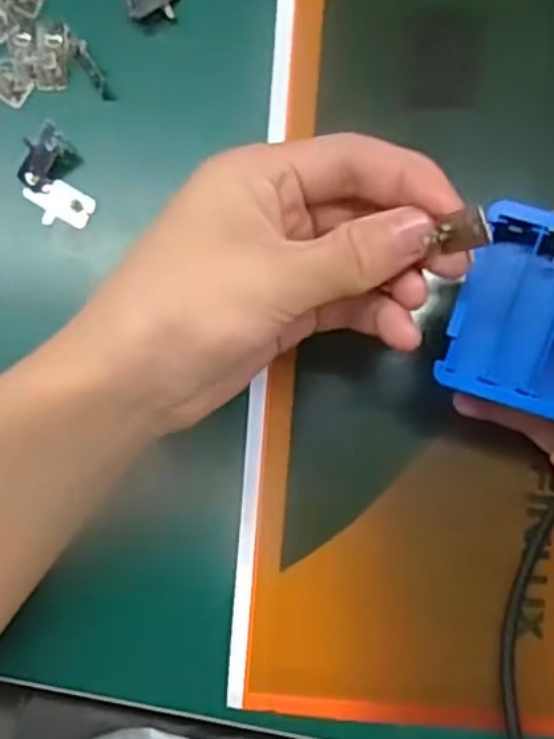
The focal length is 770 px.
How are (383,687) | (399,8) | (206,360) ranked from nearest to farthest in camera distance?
(206,360)
(383,687)
(399,8)

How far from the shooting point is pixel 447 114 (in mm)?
344

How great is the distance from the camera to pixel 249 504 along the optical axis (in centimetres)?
32.8

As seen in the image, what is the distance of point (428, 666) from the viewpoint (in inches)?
12.55

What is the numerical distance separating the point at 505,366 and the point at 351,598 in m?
0.118

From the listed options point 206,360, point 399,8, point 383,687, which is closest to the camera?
point 206,360

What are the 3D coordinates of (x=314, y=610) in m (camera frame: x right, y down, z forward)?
(0.016, 0.105, 0.321)

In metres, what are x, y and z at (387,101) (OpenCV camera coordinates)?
(0.046, -0.109, 0.346)

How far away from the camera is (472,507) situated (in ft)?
1.071

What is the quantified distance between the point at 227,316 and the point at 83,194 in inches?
5.29

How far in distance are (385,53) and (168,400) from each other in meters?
0.185

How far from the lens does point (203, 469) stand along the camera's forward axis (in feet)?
1.078

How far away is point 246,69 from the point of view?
35.1 cm

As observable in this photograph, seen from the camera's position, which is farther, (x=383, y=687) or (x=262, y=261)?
(x=383, y=687)

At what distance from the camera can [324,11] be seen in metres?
0.352

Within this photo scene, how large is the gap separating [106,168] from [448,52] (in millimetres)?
152

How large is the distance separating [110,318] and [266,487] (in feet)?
0.373

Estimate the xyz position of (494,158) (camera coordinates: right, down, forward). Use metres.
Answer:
(0.091, -0.085, 0.341)

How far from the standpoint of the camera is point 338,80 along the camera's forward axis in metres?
0.348

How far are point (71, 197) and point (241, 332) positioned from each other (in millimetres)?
139

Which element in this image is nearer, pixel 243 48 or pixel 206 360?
pixel 206 360

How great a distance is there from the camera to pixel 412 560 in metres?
0.326

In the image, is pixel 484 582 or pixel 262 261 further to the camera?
pixel 484 582
